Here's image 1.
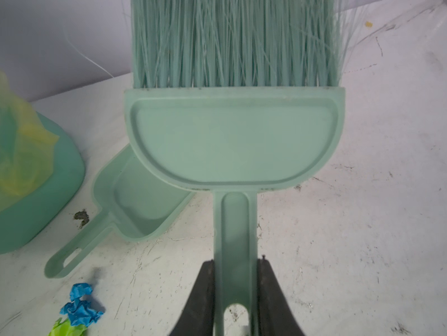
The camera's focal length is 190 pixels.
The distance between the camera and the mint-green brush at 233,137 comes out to 9.6 centimeters.
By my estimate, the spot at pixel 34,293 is 28.5 centimeters from the camera.
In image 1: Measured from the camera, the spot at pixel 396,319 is 16.5 centimeters away.
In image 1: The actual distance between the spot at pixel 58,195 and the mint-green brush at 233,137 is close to 33.4 centimeters.
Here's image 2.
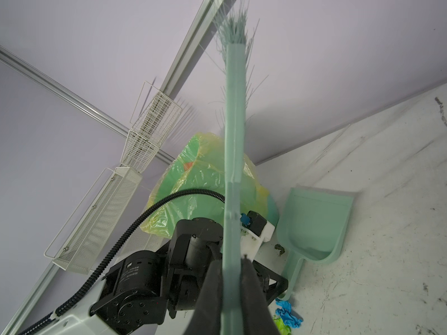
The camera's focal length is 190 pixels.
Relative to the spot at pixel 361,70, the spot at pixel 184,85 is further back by 17.3 centimeters.
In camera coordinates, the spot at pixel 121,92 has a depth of 64.1 centimeters.
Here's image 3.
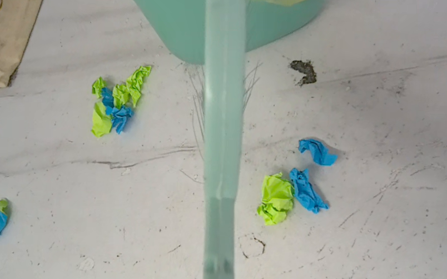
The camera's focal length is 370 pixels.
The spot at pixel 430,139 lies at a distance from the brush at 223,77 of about 29.5 centimeters.
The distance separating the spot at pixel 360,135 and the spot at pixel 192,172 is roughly 16.0 centimeters.
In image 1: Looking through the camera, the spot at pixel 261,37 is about 9.6 centimeters away.
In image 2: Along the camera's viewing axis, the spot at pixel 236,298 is 7.8 centimeters out.
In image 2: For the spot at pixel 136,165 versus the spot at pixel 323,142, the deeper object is the spot at pixel 136,165.
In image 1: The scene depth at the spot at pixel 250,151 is 9.5 centimeters.
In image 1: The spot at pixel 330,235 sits 20.2 centimeters from the camera.
